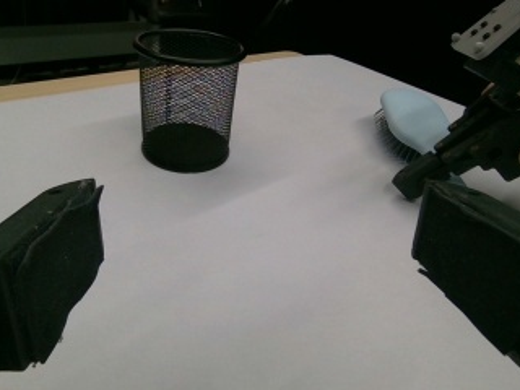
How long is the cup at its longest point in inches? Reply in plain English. The length of the cup is about 4.9 inches.
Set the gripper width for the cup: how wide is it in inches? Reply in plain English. The cup has a width of 2.9 inches.
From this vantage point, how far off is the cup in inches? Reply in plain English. The scene depth at the cup is 11.0 inches.
